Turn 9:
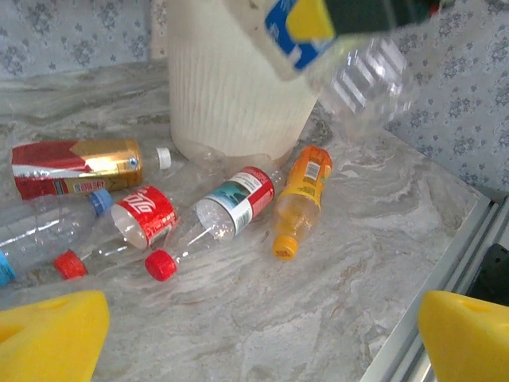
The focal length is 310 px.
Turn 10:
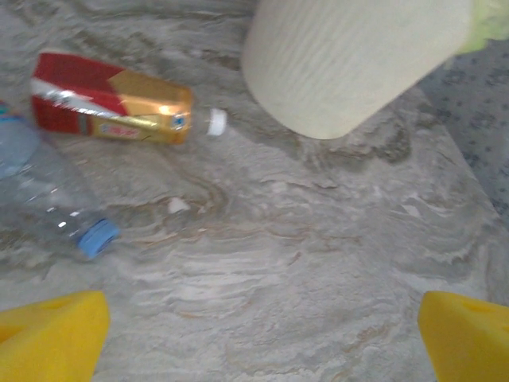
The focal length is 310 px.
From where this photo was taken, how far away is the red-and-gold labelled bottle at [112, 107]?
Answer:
0.288 meters from the camera.
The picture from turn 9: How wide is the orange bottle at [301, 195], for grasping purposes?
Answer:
Around 0.060 meters across.
